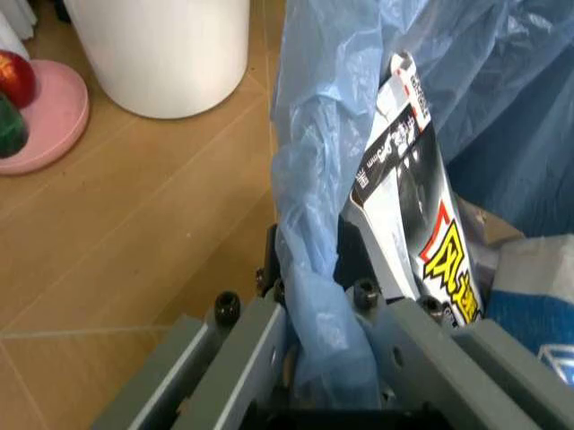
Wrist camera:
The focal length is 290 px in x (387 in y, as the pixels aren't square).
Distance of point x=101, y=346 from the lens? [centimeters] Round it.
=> 43 cm
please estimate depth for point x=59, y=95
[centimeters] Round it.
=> 58 cm
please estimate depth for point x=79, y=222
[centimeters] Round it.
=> 50 cm
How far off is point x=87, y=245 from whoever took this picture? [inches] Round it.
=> 19 in
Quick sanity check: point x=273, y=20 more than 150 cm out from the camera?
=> No
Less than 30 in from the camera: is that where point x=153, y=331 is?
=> Yes
